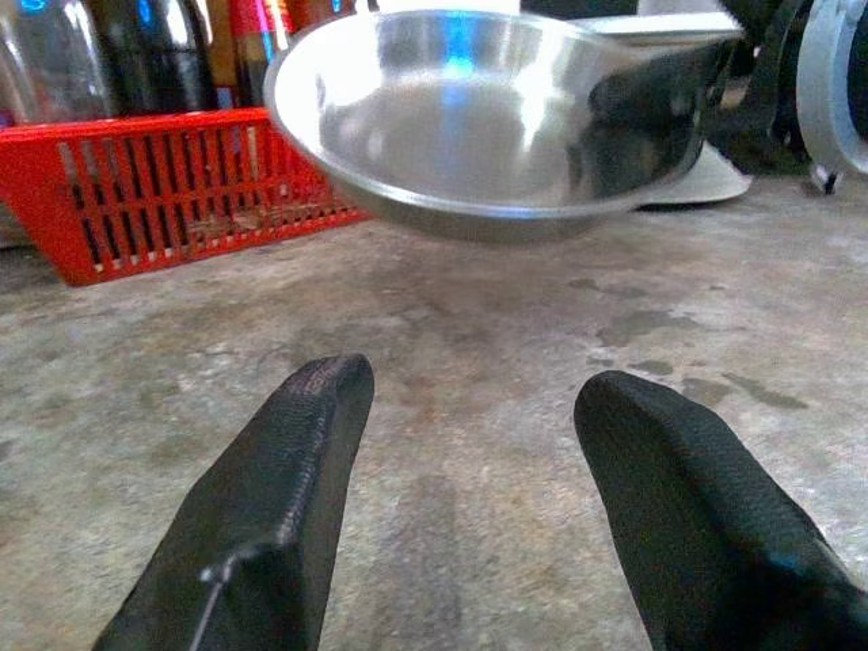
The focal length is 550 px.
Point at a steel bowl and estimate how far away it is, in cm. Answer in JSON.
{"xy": [387, 88], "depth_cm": 24.4}
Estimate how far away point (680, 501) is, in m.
0.068
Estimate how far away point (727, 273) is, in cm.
29.9
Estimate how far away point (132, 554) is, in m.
0.136
